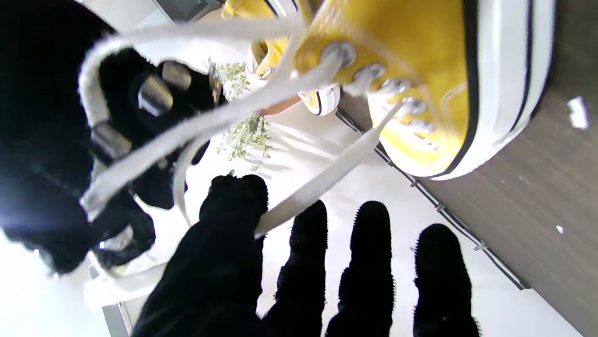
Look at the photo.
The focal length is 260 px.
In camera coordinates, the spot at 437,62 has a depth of 94 millimetres.
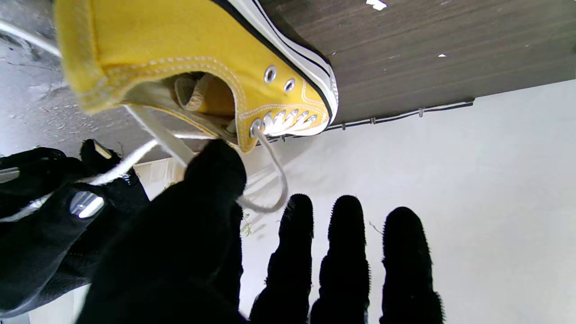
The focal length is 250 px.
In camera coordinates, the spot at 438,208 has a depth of 377 millimetres.
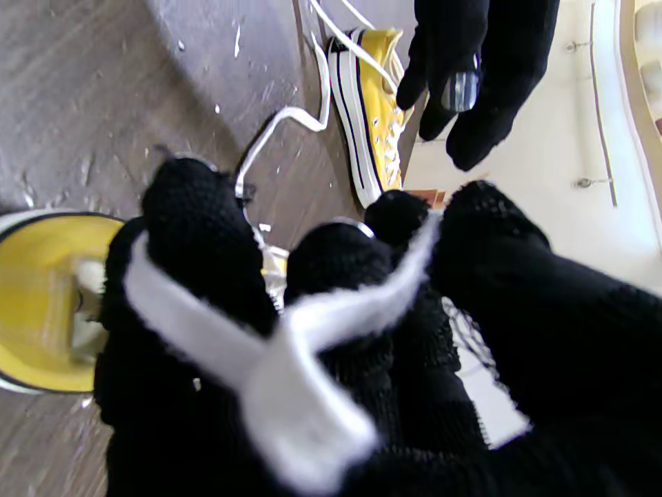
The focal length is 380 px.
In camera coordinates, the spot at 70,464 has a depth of 150 millimetres.
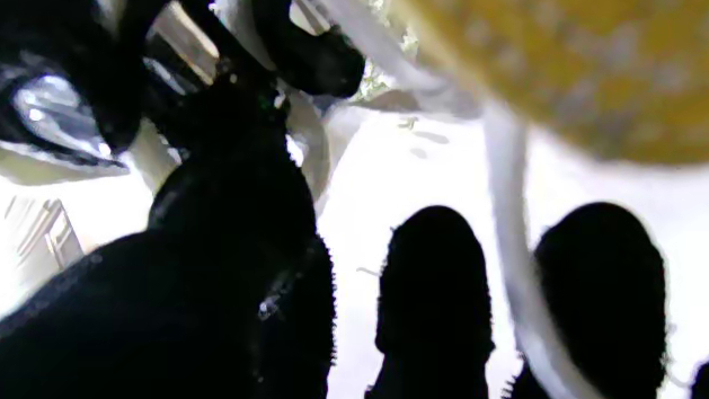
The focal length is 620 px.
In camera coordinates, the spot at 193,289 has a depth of 66 millimetres.
